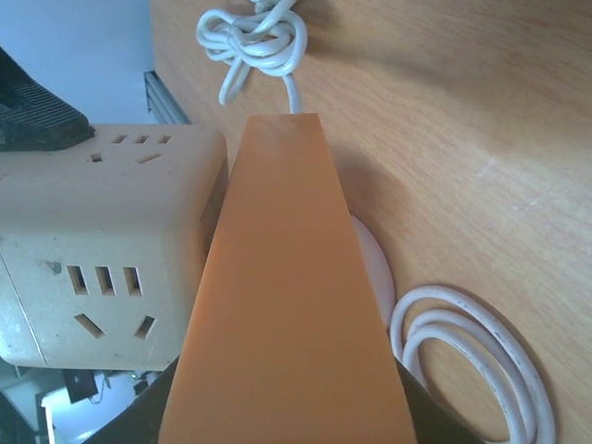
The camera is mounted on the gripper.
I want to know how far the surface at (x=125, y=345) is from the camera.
I'd estimate 10.0 centimetres.
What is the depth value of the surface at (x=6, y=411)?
Depth: 302.0 centimetres.
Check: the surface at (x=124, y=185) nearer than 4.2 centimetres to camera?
Nope
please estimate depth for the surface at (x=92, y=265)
I'd say 8.7 centimetres.
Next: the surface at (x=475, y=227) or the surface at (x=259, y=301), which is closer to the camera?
The surface at (x=259, y=301) is nearer the lens.
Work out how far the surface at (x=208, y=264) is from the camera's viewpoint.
8.5 centimetres from the camera.
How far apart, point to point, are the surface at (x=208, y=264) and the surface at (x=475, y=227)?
15.9 centimetres or so.
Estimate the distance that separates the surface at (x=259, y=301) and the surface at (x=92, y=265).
4.2 centimetres
